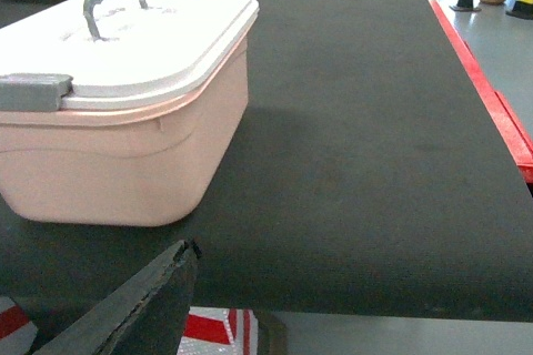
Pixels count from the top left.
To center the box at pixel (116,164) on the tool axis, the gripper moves 19.5 cm left and 12.4 cm down.
